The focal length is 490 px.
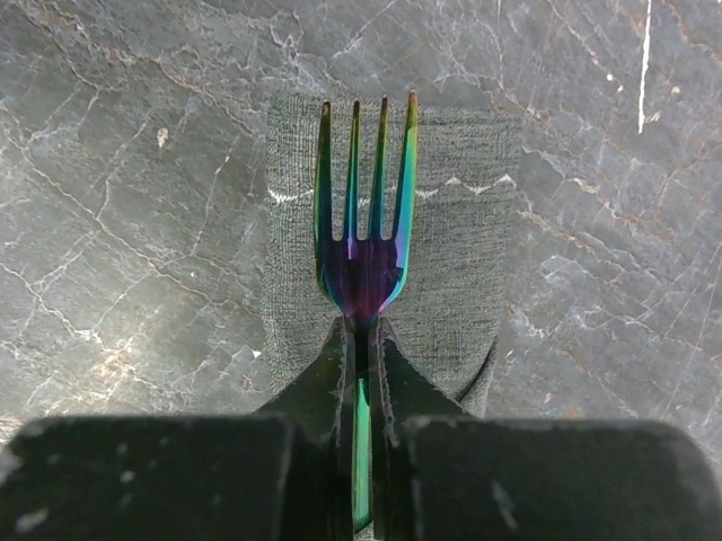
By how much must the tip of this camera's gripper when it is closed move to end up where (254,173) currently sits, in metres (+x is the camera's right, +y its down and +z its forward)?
(-0.037, -0.050, 0.015)

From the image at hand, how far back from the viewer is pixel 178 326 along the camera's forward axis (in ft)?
0.554

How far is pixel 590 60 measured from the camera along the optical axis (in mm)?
188

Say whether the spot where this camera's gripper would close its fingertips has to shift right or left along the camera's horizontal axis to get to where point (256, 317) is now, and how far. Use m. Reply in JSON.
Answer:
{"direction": "left", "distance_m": 0.038}

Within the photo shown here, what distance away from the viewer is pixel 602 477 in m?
0.031

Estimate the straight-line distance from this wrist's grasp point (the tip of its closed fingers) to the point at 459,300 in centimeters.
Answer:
5.7

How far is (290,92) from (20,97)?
7.8 cm

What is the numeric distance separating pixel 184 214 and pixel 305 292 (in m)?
0.049

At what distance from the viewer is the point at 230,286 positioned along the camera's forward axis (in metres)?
0.170

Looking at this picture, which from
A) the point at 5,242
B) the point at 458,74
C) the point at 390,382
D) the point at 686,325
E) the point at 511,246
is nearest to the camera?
the point at 390,382

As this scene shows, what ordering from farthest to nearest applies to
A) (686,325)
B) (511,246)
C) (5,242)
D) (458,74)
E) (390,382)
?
(686,325), (511,246), (458,74), (5,242), (390,382)

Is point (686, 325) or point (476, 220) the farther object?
point (686, 325)

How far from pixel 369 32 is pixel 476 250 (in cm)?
8.8

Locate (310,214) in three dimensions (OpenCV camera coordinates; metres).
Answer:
(-0.017, -0.020, 0.171)

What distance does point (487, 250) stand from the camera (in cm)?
19.2

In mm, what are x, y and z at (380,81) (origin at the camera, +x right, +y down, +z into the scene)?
(7, -65, 168)

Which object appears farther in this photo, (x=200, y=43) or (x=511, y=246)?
(x=511, y=246)

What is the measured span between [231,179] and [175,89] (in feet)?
0.104

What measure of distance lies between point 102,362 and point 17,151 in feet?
0.231

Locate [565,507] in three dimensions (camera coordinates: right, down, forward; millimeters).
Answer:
(13, 15, 30)

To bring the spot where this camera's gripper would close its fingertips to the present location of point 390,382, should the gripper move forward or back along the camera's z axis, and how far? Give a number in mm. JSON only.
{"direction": "back", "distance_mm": 57}

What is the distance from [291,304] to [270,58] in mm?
83

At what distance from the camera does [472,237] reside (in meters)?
0.189

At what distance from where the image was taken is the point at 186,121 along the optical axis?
0.155 meters

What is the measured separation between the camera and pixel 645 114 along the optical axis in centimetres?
20.0

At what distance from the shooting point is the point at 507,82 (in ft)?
0.593

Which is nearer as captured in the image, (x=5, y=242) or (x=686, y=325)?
(x=5, y=242)
